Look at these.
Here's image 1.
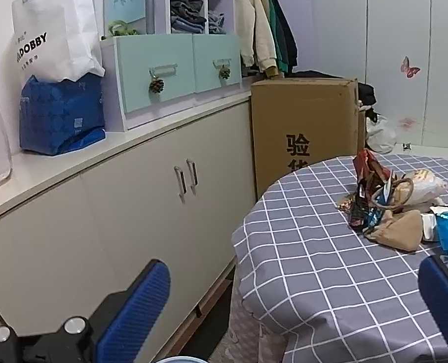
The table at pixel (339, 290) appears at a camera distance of 30.3 cm.
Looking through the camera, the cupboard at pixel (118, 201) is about 78.2 cm away.
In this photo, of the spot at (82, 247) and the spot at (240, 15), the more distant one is the spot at (240, 15).
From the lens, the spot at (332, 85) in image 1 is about 112.8 cm away.
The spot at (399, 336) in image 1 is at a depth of 22.4 cm.
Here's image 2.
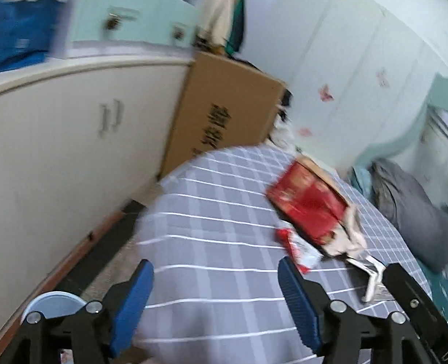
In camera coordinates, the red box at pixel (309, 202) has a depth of 28.7 cm.
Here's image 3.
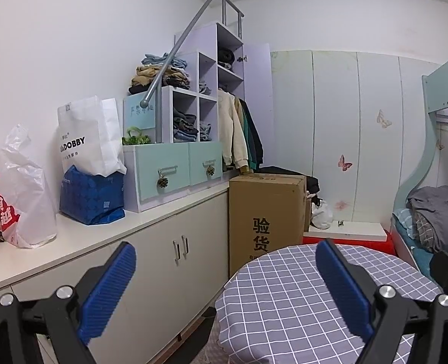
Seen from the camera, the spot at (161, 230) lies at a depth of 95.2 cm.
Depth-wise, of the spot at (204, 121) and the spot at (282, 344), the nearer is the spot at (282, 344).
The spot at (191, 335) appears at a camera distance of 115.1 cm.
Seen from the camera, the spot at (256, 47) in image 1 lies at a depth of 138.9 cm.
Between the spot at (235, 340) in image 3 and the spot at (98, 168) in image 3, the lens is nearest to the spot at (235, 340) in image 3.
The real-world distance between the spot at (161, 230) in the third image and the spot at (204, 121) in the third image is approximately 88.6 cm.
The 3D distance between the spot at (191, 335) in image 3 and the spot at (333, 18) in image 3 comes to 266.4 cm.
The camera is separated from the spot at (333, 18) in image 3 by 154.1 cm.
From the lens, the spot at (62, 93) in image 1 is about 72.7 cm away.
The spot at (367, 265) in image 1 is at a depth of 33.2 cm.
